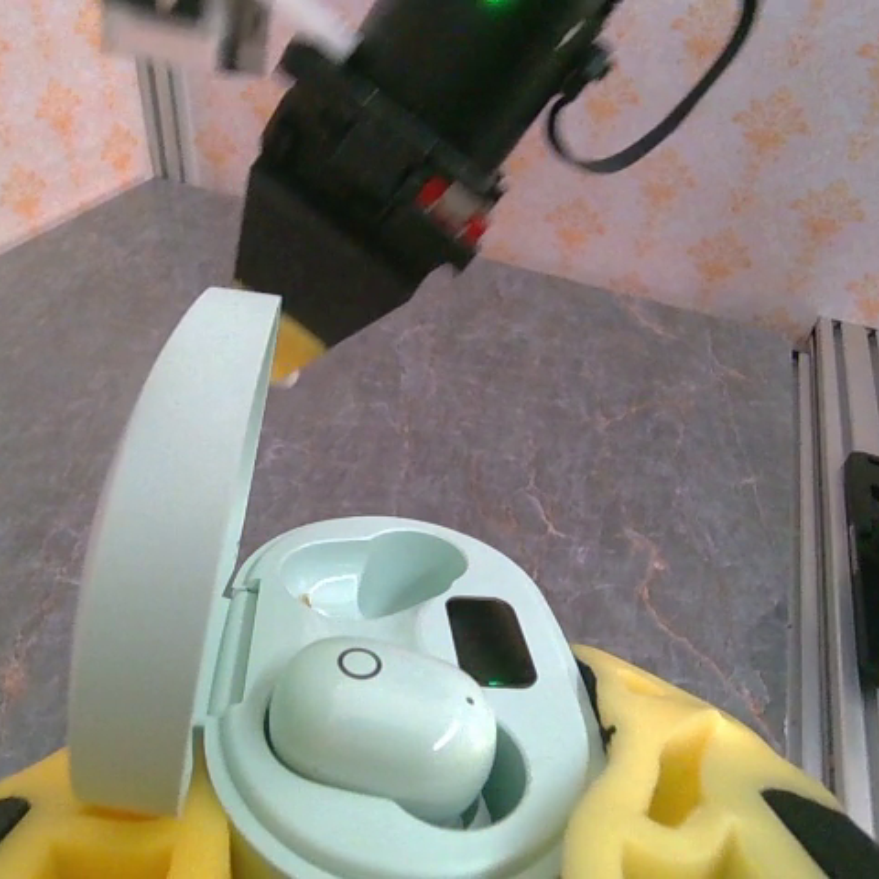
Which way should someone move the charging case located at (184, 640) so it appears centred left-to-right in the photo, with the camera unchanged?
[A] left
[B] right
[B]
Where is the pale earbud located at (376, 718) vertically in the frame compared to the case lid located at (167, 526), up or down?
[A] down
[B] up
[A]
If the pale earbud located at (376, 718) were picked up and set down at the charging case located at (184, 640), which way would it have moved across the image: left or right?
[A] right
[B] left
[B]
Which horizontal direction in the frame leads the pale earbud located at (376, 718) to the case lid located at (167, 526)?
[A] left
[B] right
[A]
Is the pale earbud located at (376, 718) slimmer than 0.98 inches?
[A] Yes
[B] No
[A]
